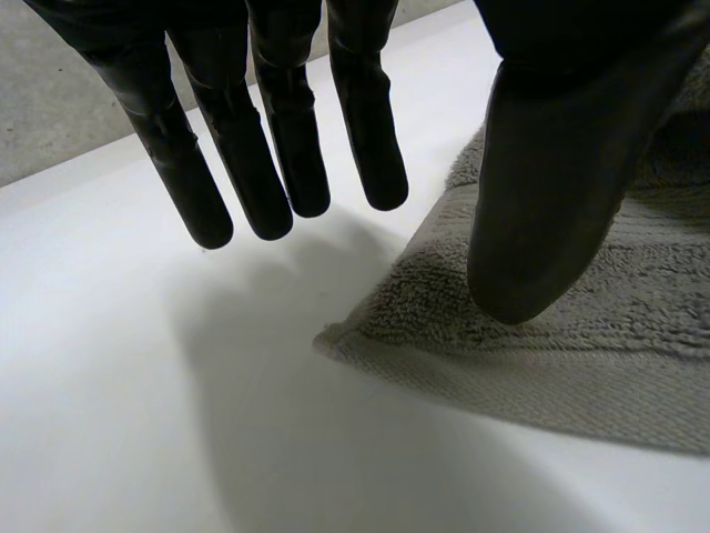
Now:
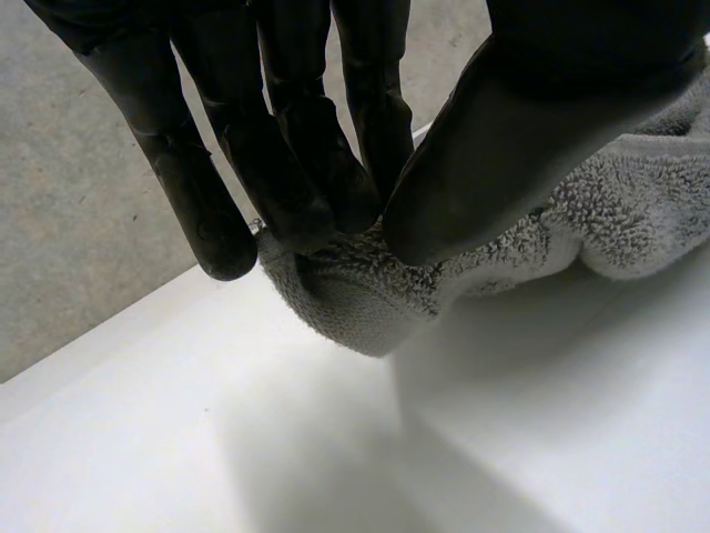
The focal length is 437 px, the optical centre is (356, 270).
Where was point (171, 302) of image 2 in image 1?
out of view
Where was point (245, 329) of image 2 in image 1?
[21, 280]
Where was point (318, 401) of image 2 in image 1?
[52, 409]
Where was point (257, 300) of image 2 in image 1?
[58, 240]
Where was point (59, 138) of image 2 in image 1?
out of view
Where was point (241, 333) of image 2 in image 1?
[13, 286]
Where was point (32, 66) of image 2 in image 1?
out of view
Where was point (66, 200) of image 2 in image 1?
out of view
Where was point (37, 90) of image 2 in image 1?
out of view
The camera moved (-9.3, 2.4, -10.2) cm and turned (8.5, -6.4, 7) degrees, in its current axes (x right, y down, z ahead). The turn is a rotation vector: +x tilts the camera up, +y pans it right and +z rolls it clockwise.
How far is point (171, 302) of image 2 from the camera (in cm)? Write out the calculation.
Same point in image 1: out of view, so can't triangulate
Depth ~ 55.8 cm
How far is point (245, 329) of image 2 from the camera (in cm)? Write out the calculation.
Same point in image 1: (21, 280)
Lens distortion: small
With the camera's turn undone = (21, 280) rotated by (-8.5, 6.4, -7) degrees = (94, 378)
Disparity in x = 94 - 245 = -151 px
Pixels from centre = 94 - 356 = -262 px
Depth = (focal length * move right - pixels from centre * move ahead) / disparity = (437 * (-9.3) - (-262) * (-10.2)) / (-151) = (-4064.1 - 2672.4) / (-151) = -6736.5 / (-151) = 44.6 cm
